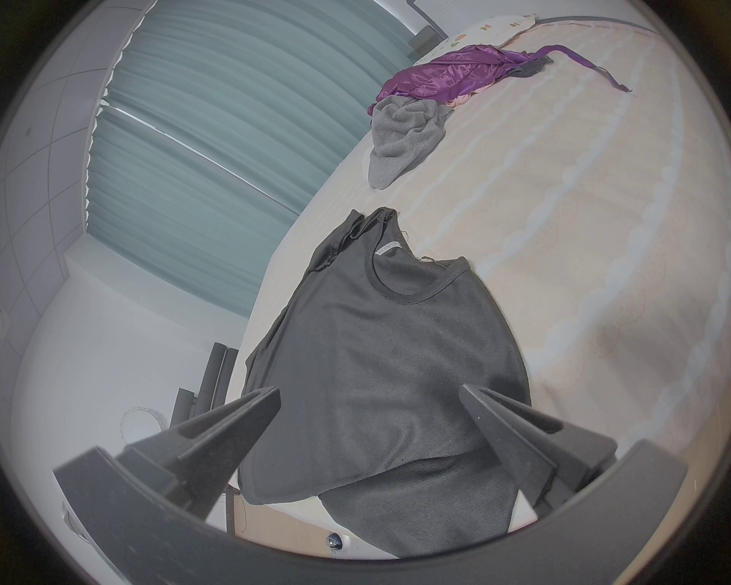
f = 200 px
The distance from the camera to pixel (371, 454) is 14.1 cm.
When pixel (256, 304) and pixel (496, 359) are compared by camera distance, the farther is pixel (256, 304).
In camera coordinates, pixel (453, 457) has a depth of 9.3 cm.
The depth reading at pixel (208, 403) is 151.6 cm.
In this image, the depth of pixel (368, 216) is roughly 32.2 cm.
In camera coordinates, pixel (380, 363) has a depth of 18.3 cm.
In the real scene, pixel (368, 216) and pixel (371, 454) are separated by 32.3 cm, point to point.
